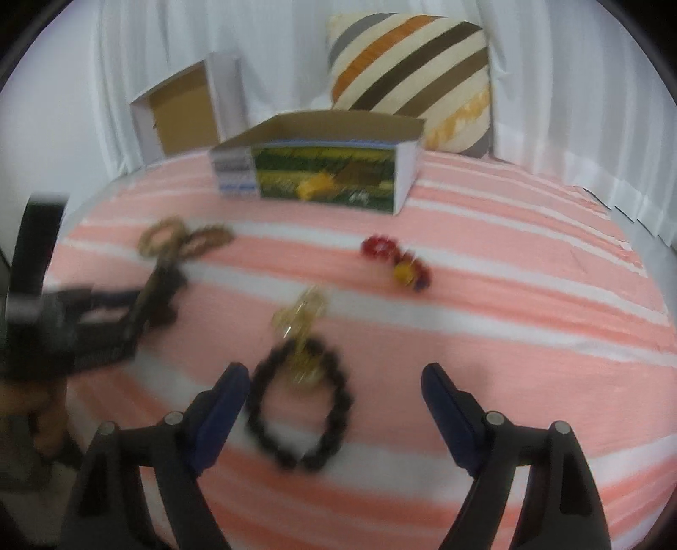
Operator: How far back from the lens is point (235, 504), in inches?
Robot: 3.7 inches
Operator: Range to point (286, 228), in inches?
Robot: 10.9 inches
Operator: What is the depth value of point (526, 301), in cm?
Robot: 18.1 centimeters
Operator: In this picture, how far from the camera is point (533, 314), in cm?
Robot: 17.0 centimeters
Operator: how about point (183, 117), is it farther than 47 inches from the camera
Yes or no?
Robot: no
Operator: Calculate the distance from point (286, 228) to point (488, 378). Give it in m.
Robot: 0.240 meters
